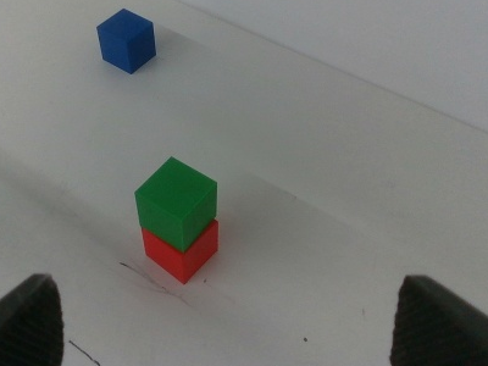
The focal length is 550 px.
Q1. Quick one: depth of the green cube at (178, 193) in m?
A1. ~0.451 m

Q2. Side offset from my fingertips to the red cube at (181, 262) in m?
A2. left: 0.024 m

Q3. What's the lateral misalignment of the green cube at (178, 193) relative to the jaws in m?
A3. left: 0.025 m

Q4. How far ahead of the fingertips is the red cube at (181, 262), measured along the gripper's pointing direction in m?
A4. ~0.327 m

